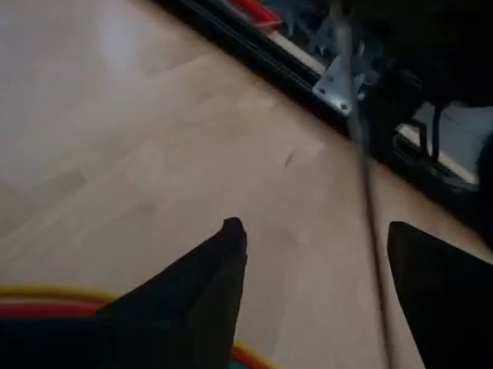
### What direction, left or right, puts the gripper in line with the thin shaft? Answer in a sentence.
The thin shaft lies to the gripper's right.

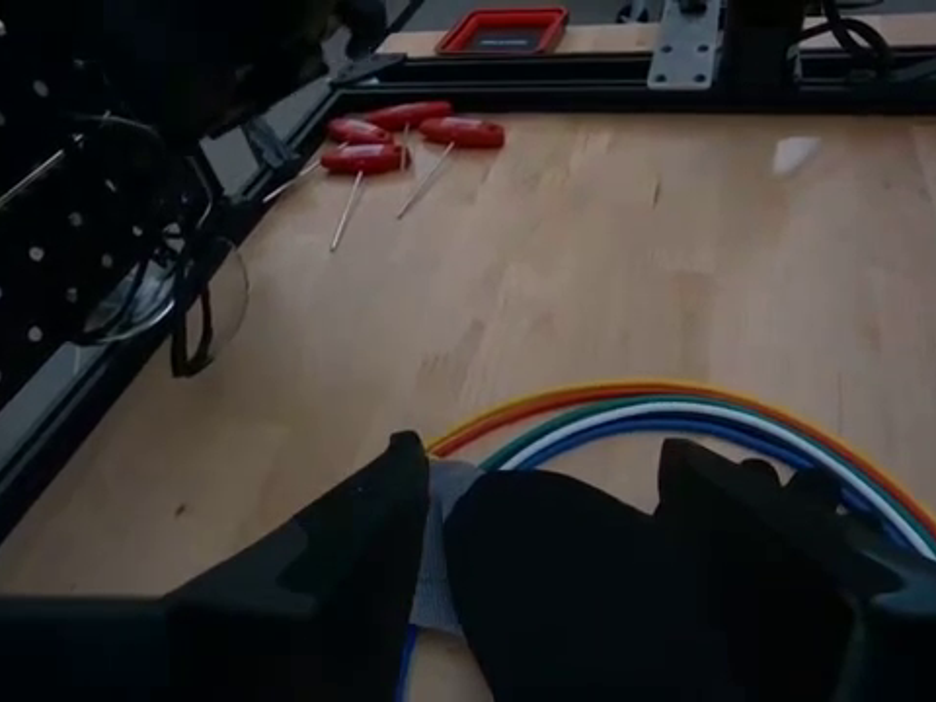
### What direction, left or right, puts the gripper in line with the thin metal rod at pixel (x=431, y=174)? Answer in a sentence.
The thin metal rod at pixel (x=431, y=174) lies to the gripper's left.

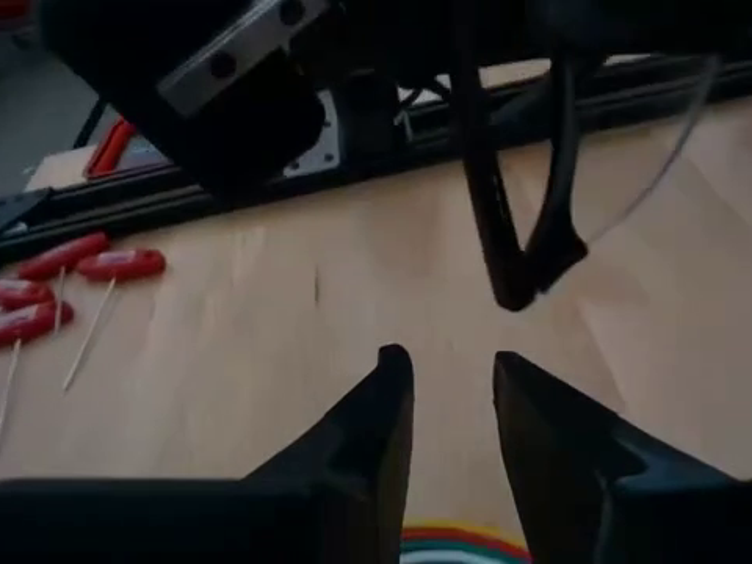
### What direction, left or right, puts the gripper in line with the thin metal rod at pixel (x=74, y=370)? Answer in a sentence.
The thin metal rod at pixel (x=74, y=370) lies to the gripper's left.

